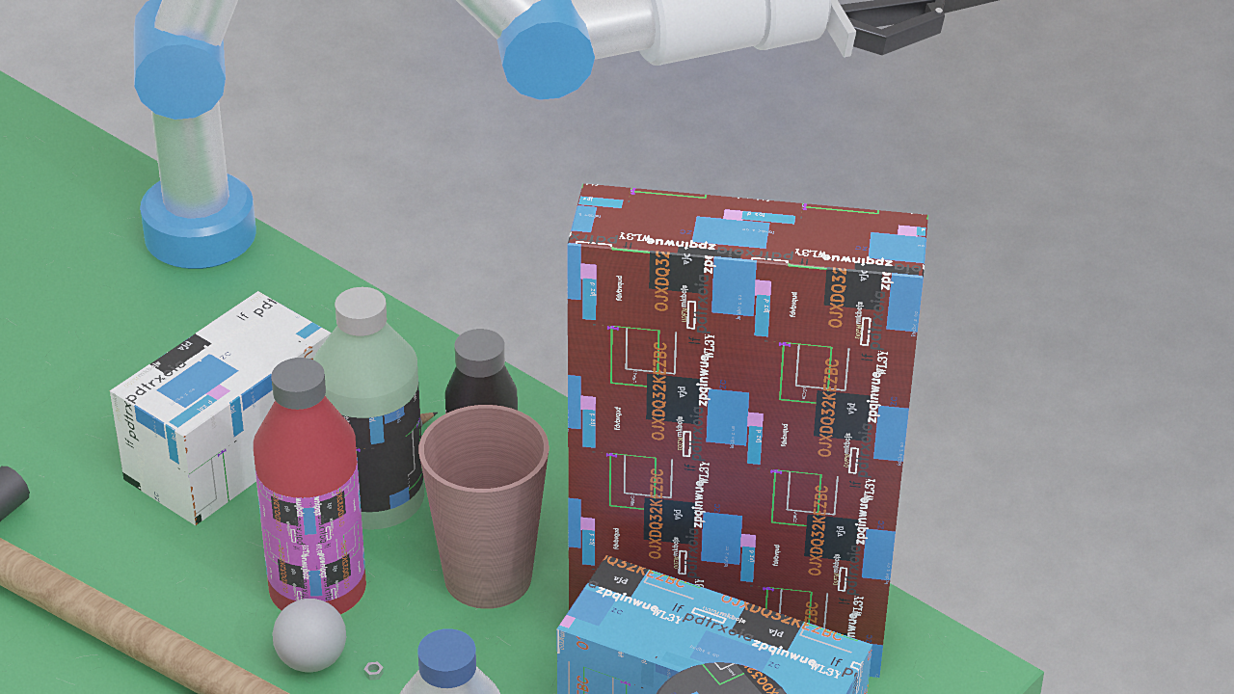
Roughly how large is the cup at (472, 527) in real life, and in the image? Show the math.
Actual size ≈ 12.1 cm
Opposite edges: (463, 603), (489, 405)
Size in pixels = √((489 - 463)² + (603 - 405)²) = 200 px
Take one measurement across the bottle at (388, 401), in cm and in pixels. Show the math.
Actual size ≈ 4.8 cm
Opposite edges: (343, 415), (419, 393)
Size in pixels = √((419 - 343)² + (415 - 393)²) = 79 px
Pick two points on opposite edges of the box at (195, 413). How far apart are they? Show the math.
Actual size ≈ 14.7 cm
Opposite edges: (149, 495), (263, 295)
Size in pixels = √((263 - 149)² + (495 - 295)²) = 230 px
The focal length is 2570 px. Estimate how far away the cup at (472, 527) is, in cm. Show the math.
Depth = focal length · actual size / size in pixels = 2570 · 12.1 / 200 = 155.5 cm
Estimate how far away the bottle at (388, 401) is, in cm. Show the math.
Depth = focal length · actual size / size in pixels = 2570 · 4.8 / 79 = 156.2 cm
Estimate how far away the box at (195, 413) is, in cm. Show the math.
Depth = focal length · actual size / size in pixels = 2570 · 14.7 / 230 = 164.3 cm
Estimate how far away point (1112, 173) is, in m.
3.105
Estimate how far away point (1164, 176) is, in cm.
310.2
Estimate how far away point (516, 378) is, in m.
1.711
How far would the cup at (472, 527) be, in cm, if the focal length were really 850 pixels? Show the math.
Depth = focal length · actual size / size in pixels = 850 · 12.1 / 200 = 51.4 cm
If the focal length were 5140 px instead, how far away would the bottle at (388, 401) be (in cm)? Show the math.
Depth = focal length · actual size / size in pixels = 5140 · 4.8 / 79 = 312.3 cm
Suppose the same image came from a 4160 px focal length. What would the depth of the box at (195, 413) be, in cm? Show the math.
Depth = focal length · actual size / size in pixels = 4160 · 14.7 / 230 = 265.9 cm
